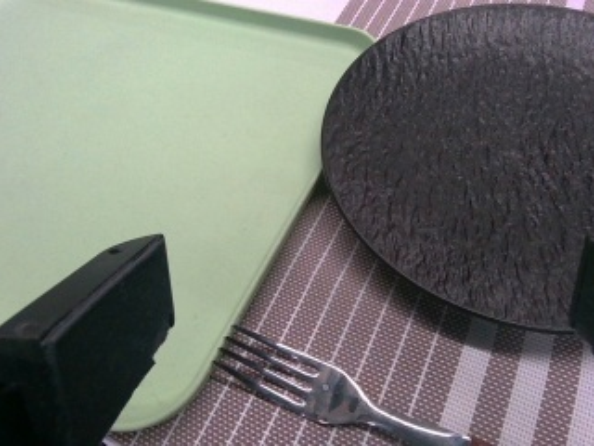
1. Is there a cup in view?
No, there isn't.
2. Camera-to-tray seen at (77, 149) range in inches? No need to be exact.
11 in
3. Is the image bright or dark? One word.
Bright
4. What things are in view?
Green tray, black plate, fork, striped woven mat, black gripper fingers
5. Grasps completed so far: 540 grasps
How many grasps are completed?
So far, 540 grasps have been completed.
6. closer to camera: the fork seen at (327, 389) or the plate seen at (533, 157)?
The fork
